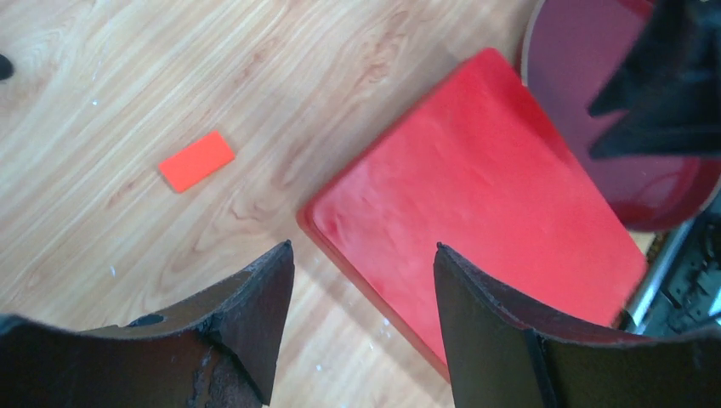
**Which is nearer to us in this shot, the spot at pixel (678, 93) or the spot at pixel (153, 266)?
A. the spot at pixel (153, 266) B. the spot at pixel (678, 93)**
B. the spot at pixel (678, 93)

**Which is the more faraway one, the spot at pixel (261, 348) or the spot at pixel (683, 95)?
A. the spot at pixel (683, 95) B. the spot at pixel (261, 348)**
A. the spot at pixel (683, 95)

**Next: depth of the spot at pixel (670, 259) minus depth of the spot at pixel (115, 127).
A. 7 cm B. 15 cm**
B. 15 cm

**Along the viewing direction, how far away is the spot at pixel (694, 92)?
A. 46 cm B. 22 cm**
B. 22 cm

